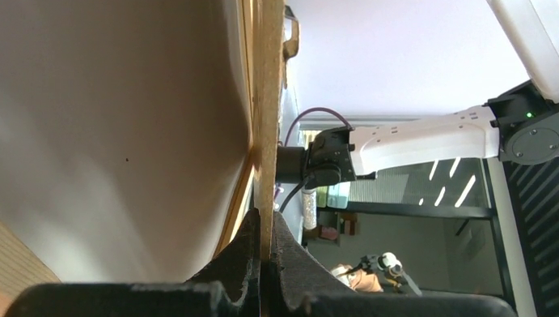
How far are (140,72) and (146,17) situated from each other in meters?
0.04

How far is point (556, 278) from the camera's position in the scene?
322.7 cm

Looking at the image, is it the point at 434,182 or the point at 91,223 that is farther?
the point at 434,182

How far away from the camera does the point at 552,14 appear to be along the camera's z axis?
1.237 ft

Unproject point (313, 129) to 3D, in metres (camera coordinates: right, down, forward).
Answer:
(0.085, -0.073, 0.896)

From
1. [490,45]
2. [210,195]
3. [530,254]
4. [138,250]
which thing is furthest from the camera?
[530,254]

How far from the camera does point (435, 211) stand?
4.65 meters

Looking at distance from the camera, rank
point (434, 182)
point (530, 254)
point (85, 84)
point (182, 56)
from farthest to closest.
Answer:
1. point (434, 182)
2. point (530, 254)
3. point (182, 56)
4. point (85, 84)

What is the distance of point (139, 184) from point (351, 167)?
14.23 inches

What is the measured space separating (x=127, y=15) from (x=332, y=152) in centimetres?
36.6

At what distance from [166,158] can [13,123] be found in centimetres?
13.0

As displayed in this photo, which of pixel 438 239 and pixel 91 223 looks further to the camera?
pixel 438 239

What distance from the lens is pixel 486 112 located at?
1.593 feet

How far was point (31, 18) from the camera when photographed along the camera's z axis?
6.28 inches

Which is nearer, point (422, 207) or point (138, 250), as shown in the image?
point (138, 250)

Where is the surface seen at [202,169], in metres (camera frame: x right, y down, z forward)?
(-0.076, 0.011, 0.345)

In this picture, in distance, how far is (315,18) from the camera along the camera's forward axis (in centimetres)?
71.3

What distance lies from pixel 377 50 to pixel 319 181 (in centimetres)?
36.7

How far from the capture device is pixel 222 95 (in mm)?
391

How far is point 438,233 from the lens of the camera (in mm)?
4787

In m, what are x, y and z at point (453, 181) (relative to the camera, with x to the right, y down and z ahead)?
(2.283, 0.301, 4.640)

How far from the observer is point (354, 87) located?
2.799 ft
